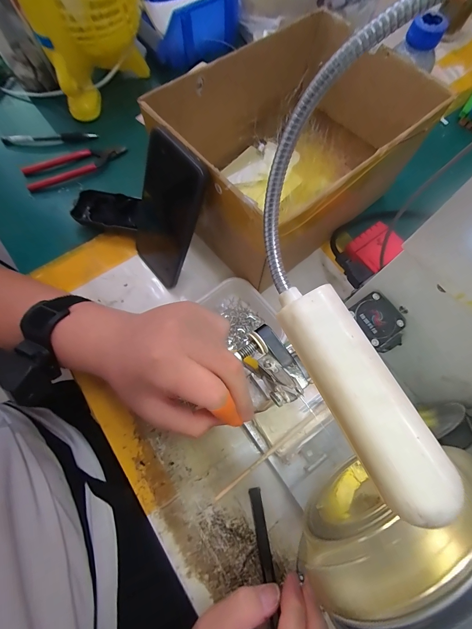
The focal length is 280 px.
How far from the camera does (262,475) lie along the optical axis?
0.977 feet

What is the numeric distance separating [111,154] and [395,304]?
1.451ft

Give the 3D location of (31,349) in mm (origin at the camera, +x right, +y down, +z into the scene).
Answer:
(-187, 32, 259)

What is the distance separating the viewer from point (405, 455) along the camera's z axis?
0.284 ft

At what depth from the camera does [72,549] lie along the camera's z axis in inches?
10.48

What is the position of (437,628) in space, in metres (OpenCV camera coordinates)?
(0.082, 0.128, 0.116)

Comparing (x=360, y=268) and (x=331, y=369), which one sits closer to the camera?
(x=331, y=369)

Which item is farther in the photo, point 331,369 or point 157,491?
point 157,491

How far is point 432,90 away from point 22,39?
1.812 ft

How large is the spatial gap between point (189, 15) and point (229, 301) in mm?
506

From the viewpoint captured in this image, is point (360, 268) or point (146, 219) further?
point (146, 219)

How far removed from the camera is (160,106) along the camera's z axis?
11.11 inches

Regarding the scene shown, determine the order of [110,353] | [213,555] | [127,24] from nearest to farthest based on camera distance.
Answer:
[110,353]
[213,555]
[127,24]

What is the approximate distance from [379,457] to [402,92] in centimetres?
42.8

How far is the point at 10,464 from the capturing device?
253 millimetres

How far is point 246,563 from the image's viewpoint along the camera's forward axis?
27.8cm

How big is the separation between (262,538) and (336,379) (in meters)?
0.28

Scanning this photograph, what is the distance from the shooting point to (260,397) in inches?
12.08

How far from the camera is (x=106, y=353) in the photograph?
0.742 feet

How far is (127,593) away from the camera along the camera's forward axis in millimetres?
300

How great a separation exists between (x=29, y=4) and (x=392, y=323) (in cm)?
55.8

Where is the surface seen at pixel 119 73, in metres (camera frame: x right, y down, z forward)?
(-0.199, -0.410, 0.484)

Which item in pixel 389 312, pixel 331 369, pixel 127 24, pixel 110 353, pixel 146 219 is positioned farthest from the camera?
pixel 127 24
